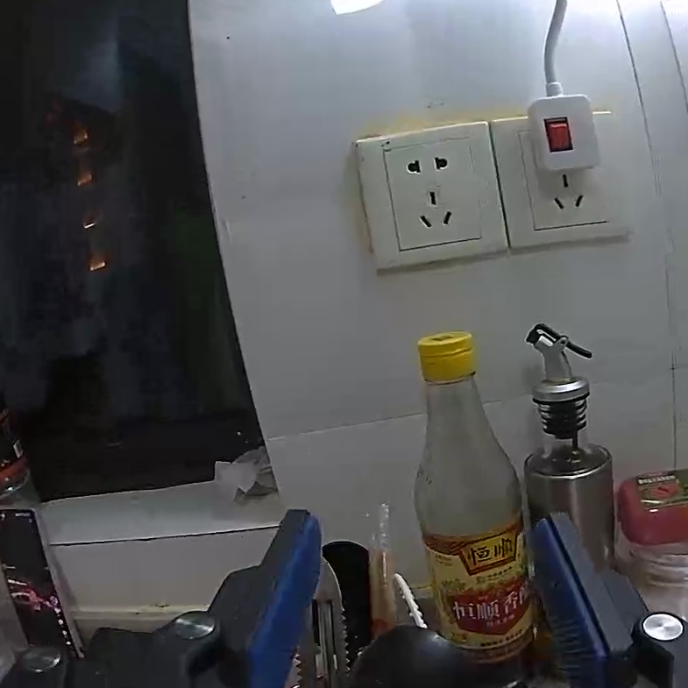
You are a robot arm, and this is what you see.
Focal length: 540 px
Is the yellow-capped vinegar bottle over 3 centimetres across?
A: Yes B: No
A

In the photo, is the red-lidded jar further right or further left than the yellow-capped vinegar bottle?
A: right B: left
A

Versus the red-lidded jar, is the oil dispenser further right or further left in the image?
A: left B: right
A

